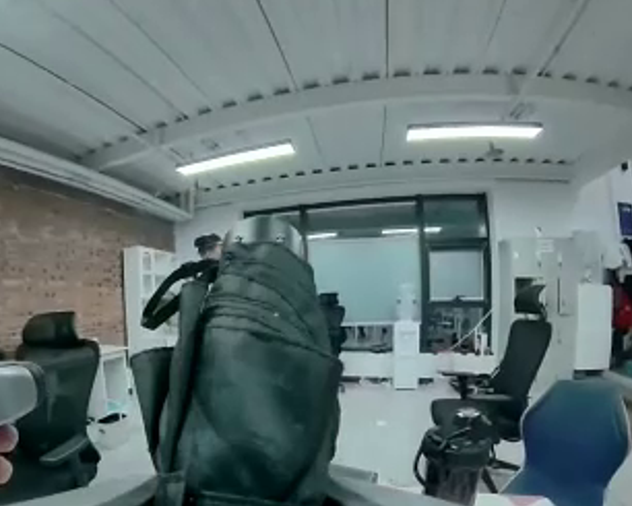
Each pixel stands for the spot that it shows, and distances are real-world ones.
Pixel (81, 261) and pixel (124, 236) sit about 3ft from each other.
Comparing how far pixel (385, 120) and pixel (459, 230) are from the camera, the nearer is pixel (385, 120).
In camera coordinates, pixel (461, 118) has a depth of 11ft.
The estimated distance from pixel (461, 118) to pixel (459, 230) is 6ft.
